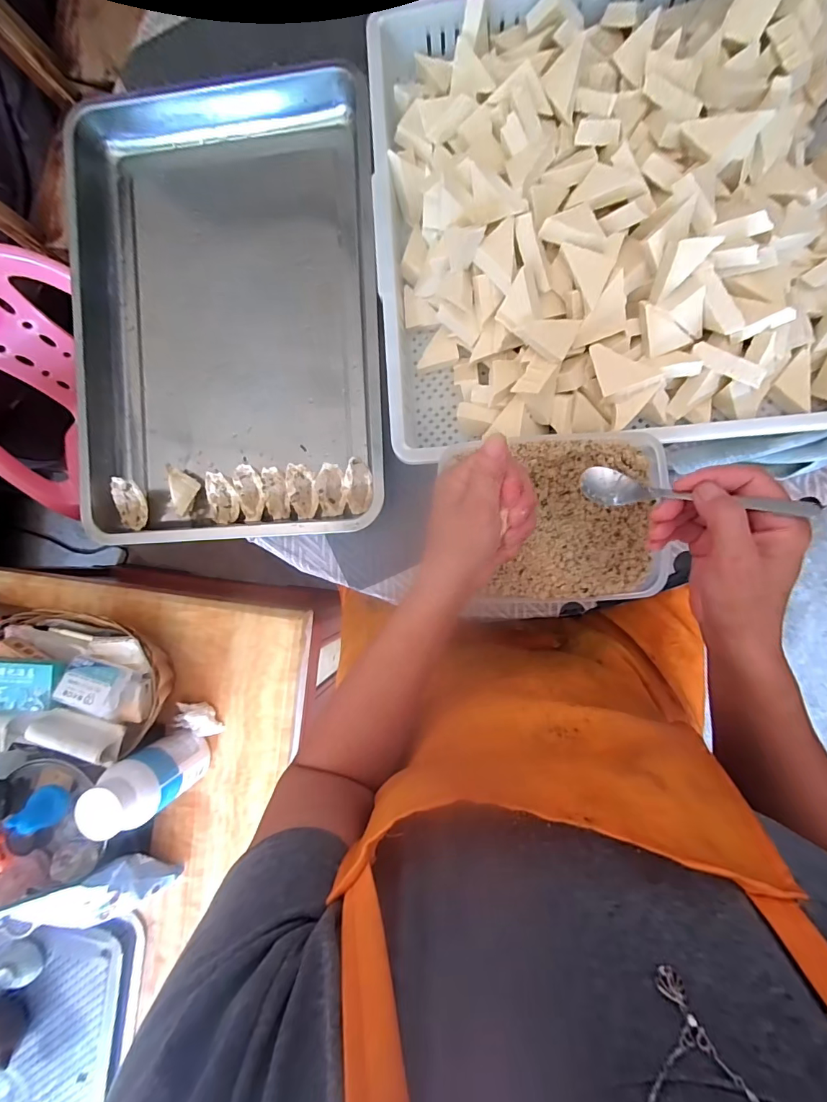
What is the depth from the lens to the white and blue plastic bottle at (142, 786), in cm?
55.1
